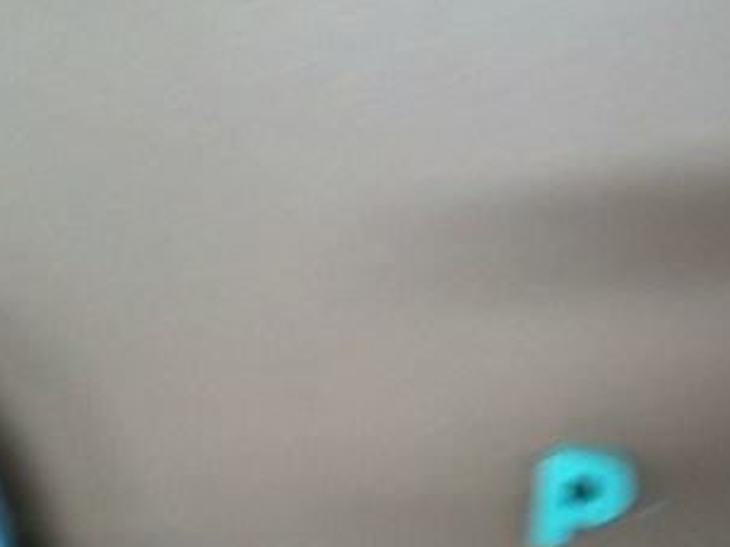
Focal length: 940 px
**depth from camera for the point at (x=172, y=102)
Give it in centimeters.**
28.0

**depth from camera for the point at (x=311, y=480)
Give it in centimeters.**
29.4

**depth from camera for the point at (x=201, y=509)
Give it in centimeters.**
30.8

